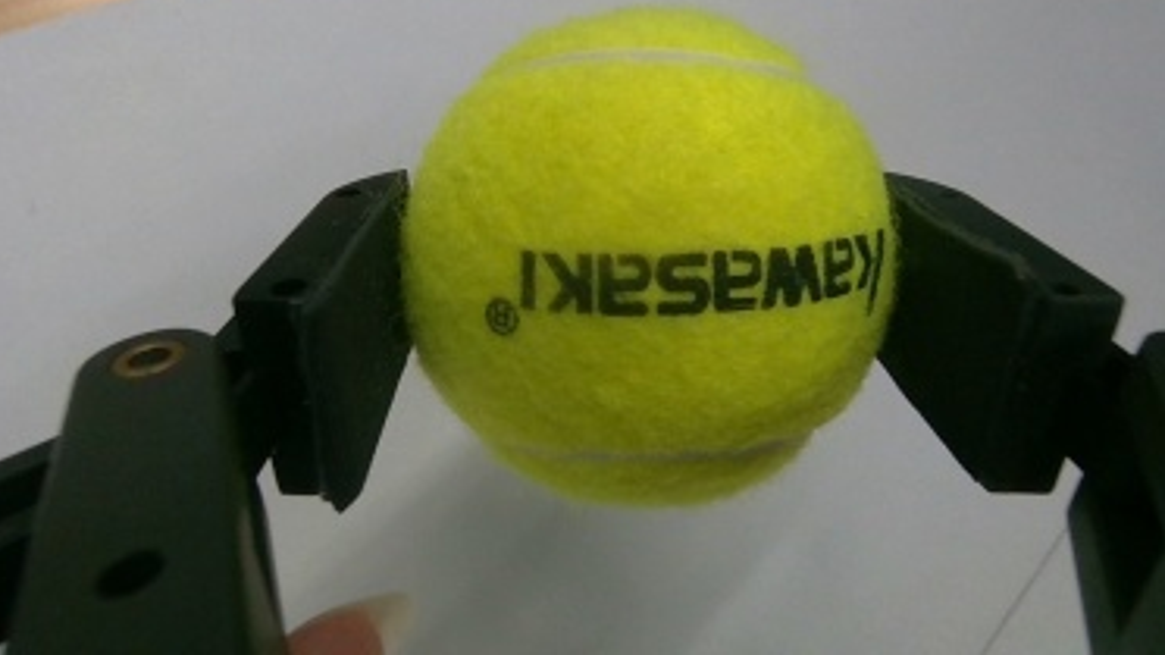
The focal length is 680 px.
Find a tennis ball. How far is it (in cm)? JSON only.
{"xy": [646, 239], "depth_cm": 6.2}
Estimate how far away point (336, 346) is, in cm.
7.3
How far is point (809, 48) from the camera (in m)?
0.260
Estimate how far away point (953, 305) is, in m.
0.084
